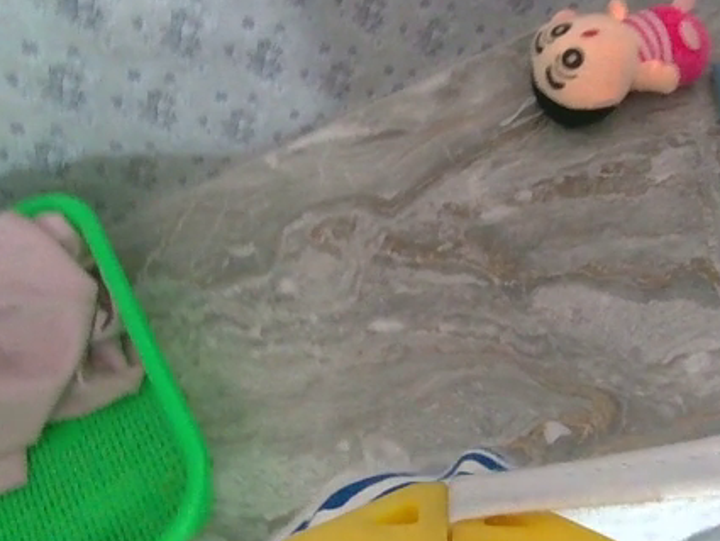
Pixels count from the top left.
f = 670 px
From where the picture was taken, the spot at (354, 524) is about 8 centimeters away.
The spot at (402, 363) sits 60 centimeters from the camera.
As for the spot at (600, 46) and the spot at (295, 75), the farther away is the spot at (295, 75).
